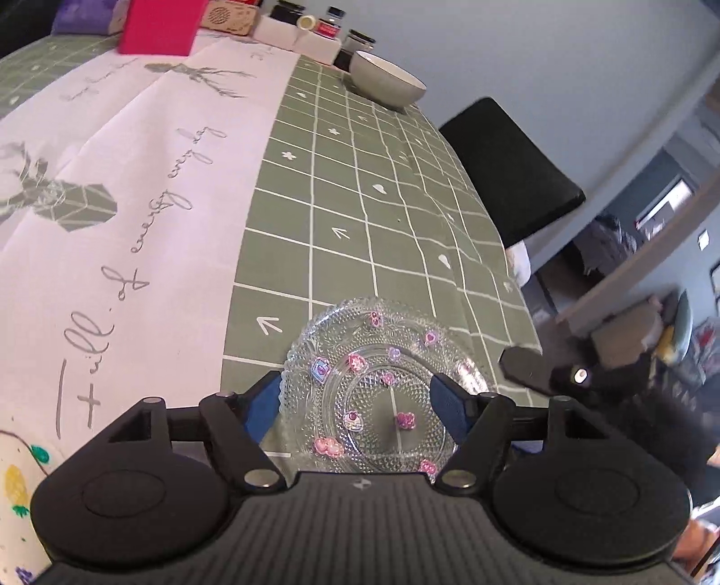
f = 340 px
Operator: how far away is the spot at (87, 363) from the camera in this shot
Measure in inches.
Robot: 4.5 inches
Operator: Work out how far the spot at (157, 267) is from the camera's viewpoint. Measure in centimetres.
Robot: 16.3 centimetres
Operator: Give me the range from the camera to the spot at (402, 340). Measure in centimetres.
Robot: 22.0 centimetres
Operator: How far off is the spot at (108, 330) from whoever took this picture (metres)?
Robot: 0.130 metres
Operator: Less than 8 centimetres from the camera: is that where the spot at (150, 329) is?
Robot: No
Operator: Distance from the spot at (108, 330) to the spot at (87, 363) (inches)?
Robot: 0.8 inches
